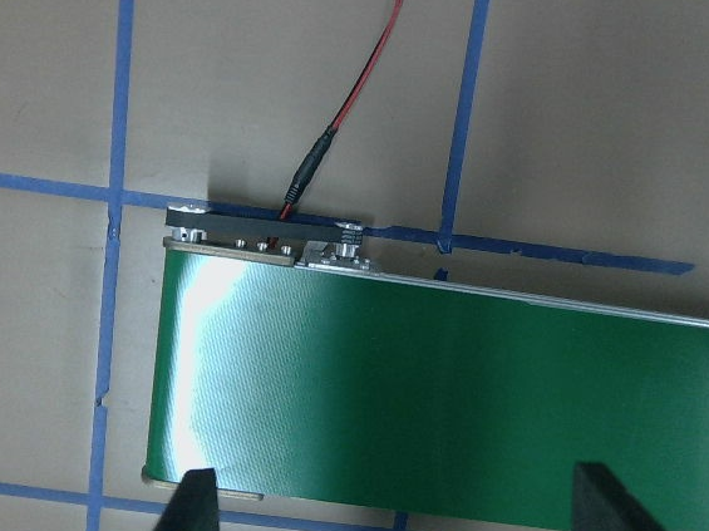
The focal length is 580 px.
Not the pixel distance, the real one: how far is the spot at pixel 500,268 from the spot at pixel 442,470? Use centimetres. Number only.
14.9
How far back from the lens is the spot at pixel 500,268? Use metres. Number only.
0.430
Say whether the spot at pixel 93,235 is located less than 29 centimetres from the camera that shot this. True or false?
False
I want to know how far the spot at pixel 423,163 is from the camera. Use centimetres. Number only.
41.6
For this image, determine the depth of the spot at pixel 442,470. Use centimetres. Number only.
37.9
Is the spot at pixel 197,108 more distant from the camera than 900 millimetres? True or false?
False
